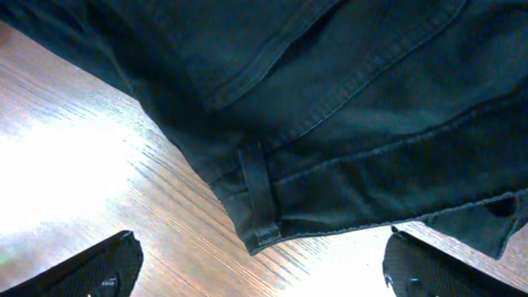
(1) how far left or right do the fingers have to go to be in line with the black garment at (336, 106)
Reply in plain English.
Solution: My estimate is 53 millimeters to the right.
(2) Tell me how much farther the gripper must advance to line up with the black garment at (336, 106). Reply in plain English.
Solution: 117 millimeters more.
